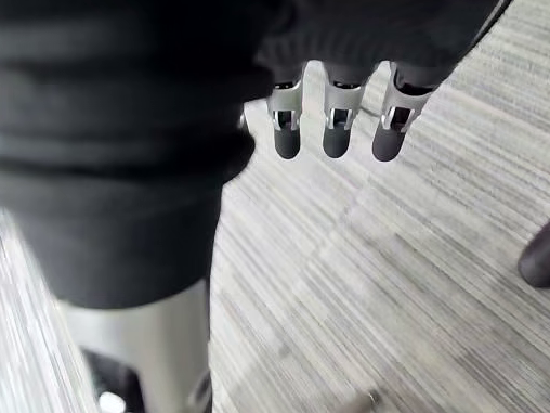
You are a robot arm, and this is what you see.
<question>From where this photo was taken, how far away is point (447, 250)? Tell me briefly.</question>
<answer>In camera coordinates, point (447, 250) has a depth of 20.7 inches.</answer>
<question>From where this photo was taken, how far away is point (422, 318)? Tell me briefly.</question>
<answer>In camera coordinates, point (422, 318) has a depth of 20.7 inches.</answer>
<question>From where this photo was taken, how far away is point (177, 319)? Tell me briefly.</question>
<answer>In camera coordinates, point (177, 319) has a depth of 3.1 inches.</answer>
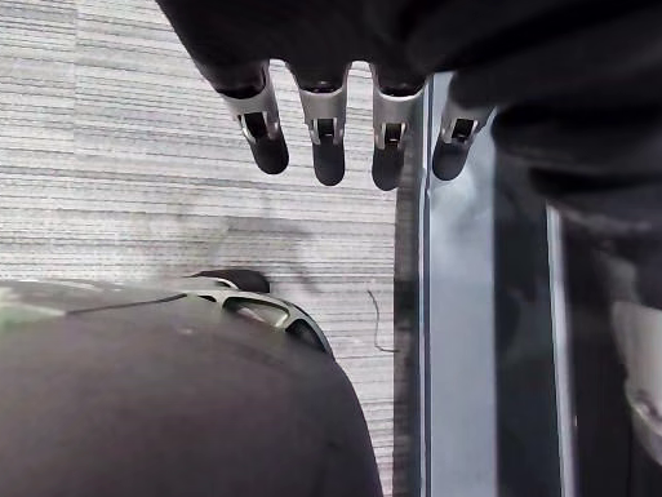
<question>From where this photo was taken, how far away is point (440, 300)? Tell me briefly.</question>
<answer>In camera coordinates, point (440, 300) has a depth of 19.0 inches.</answer>
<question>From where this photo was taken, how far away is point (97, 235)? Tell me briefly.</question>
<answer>In camera coordinates, point (97, 235) has a depth of 22.0 inches.</answer>
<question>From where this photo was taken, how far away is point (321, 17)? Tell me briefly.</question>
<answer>In camera coordinates, point (321, 17) has a depth of 2.8 inches.</answer>
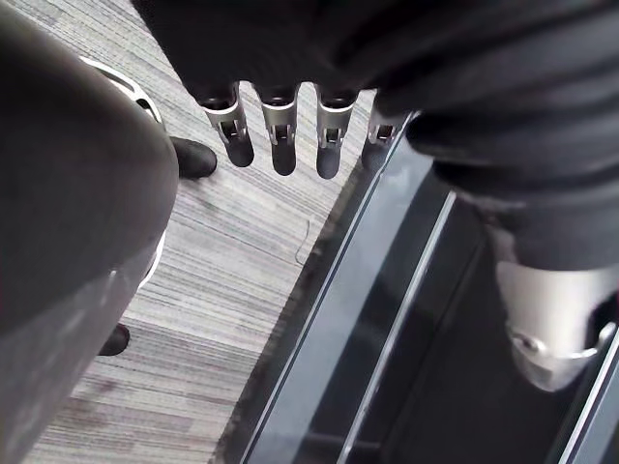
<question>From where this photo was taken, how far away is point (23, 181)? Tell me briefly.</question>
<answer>In camera coordinates, point (23, 181) has a depth of 3.6 inches.</answer>
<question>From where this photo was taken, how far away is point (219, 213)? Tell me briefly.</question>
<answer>In camera coordinates, point (219, 213) has a depth of 23.1 inches.</answer>
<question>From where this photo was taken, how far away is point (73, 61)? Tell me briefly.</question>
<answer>In camera coordinates, point (73, 61) has a depth of 5.2 inches.</answer>
